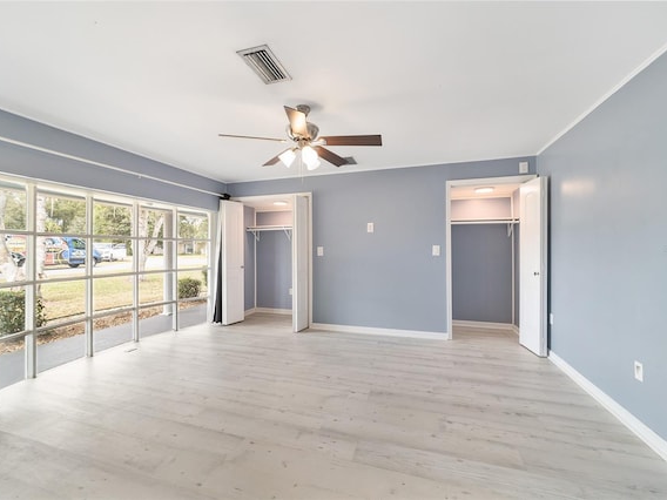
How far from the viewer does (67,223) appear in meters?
3.27

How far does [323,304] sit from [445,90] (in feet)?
11.4

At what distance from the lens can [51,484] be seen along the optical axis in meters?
1.58

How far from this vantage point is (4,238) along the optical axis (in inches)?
108

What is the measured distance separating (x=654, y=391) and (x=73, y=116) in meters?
5.13

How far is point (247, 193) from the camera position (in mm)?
5252

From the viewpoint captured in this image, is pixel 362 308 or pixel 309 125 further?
pixel 362 308

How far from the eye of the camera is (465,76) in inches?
82.7

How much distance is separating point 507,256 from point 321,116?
3870mm

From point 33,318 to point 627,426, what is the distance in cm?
533

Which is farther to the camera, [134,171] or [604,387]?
[134,171]

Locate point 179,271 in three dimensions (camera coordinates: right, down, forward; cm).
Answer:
(-252, 35, 463)

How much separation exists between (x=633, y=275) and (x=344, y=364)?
8.55ft

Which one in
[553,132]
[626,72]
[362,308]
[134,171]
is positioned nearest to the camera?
[626,72]

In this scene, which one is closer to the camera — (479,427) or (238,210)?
(479,427)

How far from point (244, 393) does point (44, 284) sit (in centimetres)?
252

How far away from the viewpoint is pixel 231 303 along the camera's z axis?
16.7ft

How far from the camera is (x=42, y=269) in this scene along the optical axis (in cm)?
304

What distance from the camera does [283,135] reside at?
10.3ft

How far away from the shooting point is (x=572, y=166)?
2.94 metres

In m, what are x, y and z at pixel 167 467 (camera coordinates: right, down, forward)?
(-1.00, 1.30, 1.70)

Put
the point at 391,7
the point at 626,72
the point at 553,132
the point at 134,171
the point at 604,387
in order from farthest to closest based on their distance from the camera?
the point at 134,171 → the point at 553,132 → the point at 604,387 → the point at 626,72 → the point at 391,7

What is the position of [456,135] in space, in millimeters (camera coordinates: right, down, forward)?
(1361, -1274, 3208)
